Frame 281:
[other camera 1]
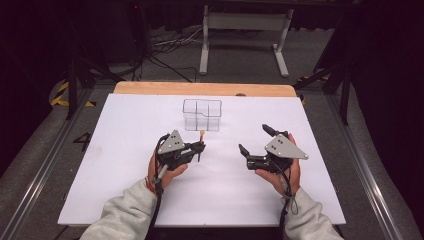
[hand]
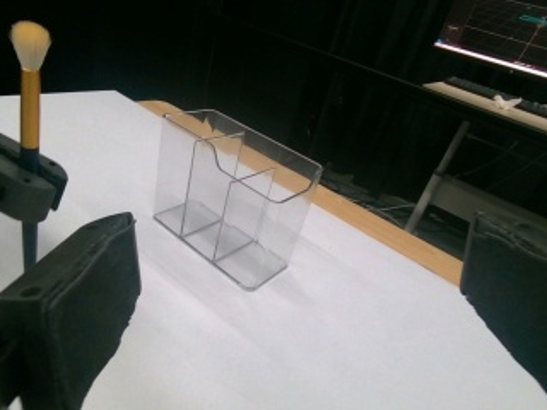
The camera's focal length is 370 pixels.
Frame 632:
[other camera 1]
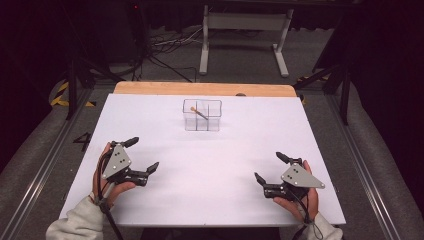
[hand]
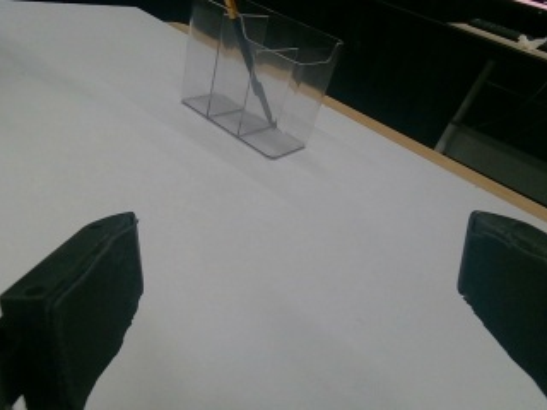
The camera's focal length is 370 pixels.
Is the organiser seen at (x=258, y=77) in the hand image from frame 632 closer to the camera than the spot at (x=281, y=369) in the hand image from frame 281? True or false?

false

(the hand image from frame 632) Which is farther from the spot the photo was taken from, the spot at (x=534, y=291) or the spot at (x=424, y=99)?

the spot at (x=424, y=99)

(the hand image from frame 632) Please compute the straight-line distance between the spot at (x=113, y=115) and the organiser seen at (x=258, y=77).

around 0.4 feet

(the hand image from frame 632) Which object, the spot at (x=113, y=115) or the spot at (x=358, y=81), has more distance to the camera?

the spot at (x=358, y=81)

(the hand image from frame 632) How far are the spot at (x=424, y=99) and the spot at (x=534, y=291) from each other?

around 5.8 feet

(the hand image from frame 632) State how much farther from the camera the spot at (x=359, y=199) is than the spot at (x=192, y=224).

around 0.3 feet

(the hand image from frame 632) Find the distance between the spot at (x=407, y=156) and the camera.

around 1.4 feet

